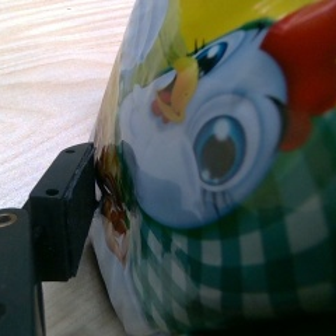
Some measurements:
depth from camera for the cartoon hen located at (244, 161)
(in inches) Maybe 2.0 inches.
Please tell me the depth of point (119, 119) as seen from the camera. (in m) The camera is 0.080 meters from point (119, 119).
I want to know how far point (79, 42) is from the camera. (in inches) The camera is 6.9 inches from point (79, 42).
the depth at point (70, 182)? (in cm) Roughly 7.7 centimeters.
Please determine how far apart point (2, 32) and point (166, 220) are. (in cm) It's about 15.4 centimeters.
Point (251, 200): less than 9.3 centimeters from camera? Yes.
